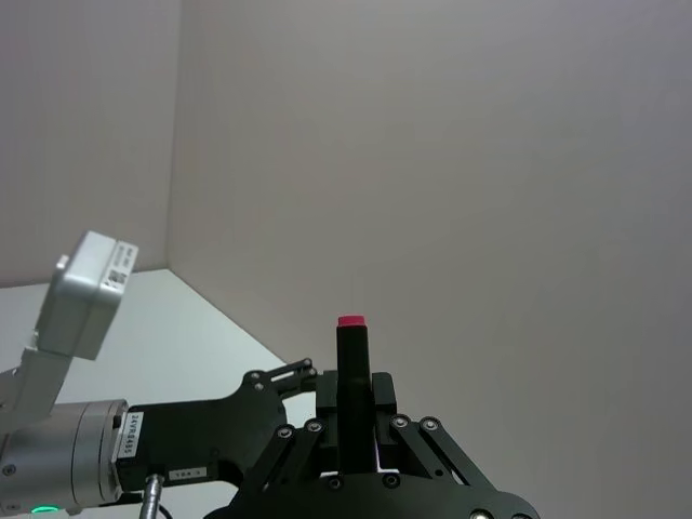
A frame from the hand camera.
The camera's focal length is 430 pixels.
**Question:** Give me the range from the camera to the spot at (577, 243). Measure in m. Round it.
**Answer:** Approx. 0.35 m

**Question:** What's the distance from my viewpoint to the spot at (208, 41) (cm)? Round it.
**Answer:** Approx. 71 cm

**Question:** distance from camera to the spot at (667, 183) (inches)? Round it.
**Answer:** Approx. 12 in

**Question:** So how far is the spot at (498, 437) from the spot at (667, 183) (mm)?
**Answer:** Approx. 275 mm

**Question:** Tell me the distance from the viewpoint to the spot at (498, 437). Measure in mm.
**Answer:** Approx. 427 mm

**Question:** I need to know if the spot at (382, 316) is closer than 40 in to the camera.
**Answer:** Yep

